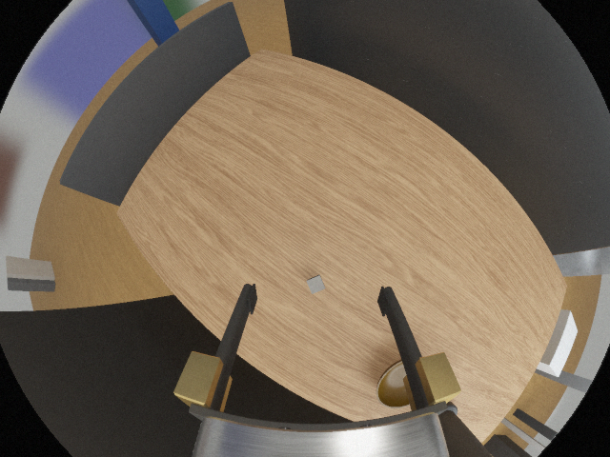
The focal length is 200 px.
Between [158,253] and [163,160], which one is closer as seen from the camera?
[158,253]

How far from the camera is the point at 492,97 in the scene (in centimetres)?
23.3

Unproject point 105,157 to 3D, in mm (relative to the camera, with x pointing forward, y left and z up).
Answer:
(277, 449, 160)

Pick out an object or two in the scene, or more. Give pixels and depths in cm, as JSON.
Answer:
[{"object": "bowl", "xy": [393, 387], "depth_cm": 23.6}, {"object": "cube", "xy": [315, 284], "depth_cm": 25.9}]

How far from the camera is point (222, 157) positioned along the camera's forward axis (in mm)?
323

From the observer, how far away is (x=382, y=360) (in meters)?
0.250

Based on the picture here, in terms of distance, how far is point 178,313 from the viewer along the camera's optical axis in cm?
68.9

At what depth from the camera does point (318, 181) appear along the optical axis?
0.994ft

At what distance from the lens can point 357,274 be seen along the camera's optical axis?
0.907 ft

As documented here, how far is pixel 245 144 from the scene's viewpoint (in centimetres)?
32.4

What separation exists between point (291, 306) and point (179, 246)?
8.38 inches

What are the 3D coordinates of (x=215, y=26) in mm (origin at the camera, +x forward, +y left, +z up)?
(278, 215, 489)

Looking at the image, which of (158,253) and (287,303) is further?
(158,253)

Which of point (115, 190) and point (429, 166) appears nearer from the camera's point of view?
point (429, 166)

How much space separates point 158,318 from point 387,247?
0.789 meters

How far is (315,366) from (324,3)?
0.744 metres

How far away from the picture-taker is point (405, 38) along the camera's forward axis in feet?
0.855

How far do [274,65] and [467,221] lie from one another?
520 mm
